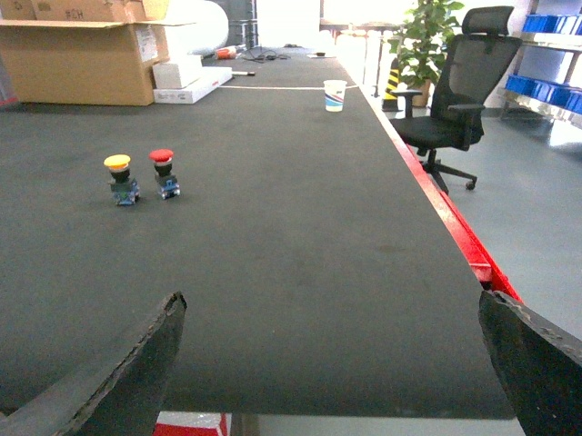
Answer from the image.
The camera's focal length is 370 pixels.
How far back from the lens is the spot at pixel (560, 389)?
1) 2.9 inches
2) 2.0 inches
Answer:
1
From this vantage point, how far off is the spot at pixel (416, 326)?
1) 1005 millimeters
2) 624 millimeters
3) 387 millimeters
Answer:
3
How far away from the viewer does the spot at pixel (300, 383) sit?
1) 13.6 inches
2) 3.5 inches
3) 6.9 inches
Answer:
1
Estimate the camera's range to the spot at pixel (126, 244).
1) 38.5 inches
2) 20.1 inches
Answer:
2
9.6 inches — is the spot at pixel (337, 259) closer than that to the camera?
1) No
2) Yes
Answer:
1
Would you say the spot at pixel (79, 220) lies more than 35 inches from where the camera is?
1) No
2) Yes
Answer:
1
